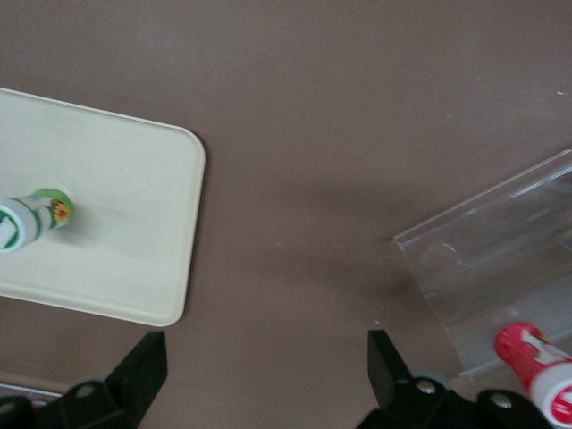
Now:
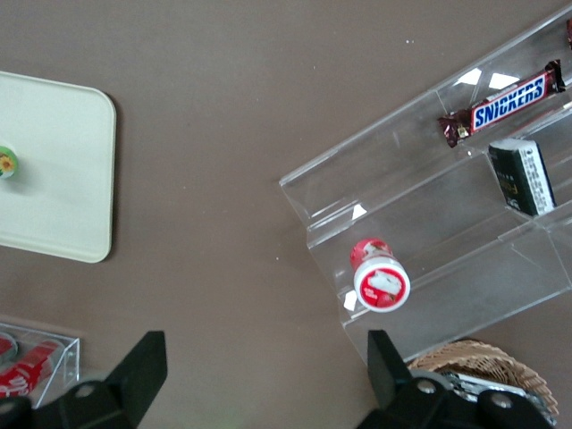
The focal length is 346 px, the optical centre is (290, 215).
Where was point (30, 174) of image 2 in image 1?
[87, 223]
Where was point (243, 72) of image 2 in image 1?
[366, 117]
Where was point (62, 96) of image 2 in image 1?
[136, 134]
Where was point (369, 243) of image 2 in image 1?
[526, 331]
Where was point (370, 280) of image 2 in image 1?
[564, 395]
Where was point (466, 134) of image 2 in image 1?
out of view
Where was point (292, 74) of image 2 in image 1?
[423, 123]
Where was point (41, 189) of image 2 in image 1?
[100, 241]
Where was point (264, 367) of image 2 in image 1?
out of view
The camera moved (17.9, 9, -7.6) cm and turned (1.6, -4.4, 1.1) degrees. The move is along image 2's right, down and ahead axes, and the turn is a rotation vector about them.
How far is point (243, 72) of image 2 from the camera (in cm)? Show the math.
Same point in image 1: (366, 117)
Lens distortion: small
Corrected for the turn = (366, 117) rotated by (-1.6, 4.4, -1.1) degrees = (392, 124)
Parallax in x = 392 - 243 = 149 px
Pixels from centre = 392 - 290 = 102 px
Depth = (focal length * move right - pixels from centre * move ahead) / parallax = (346 * 17.9 - 102 * (-7.6)) / 149 = (6193.4 - (-775.2)) / 149 = 6968.6 / 149 = 46.8 cm
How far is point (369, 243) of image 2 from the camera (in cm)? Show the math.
Same point in image 1: (526, 331)
Lens distortion: small
Corrected for the turn = (526, 331) rotated by (-1.6, 4.4, -1.1) degrees = (572, 344)
Parallax in x = 572 - 369 = 203 px
Pixels from centre = 572 - 290 = 282 px
Depth = (focal length * move right - pixels from centre * move ahead) / parallax = (346 * 17.9 - 282 * (-7.6)) / 203 = (6193.4 - (-2143.2)) / 203 = 8336.6 / 203 = 41.1 cm
